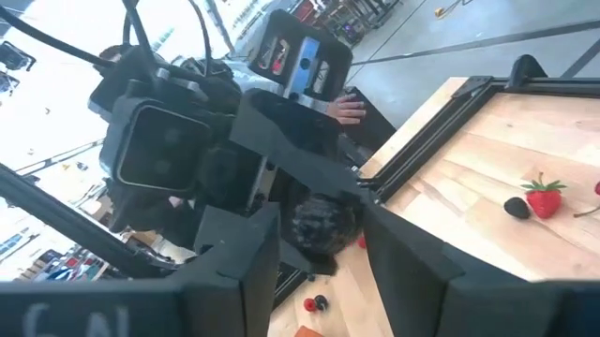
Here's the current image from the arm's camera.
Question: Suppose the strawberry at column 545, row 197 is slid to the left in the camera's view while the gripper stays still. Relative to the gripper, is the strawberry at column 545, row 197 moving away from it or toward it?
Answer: toward it

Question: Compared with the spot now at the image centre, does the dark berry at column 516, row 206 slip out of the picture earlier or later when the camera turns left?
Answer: earlier

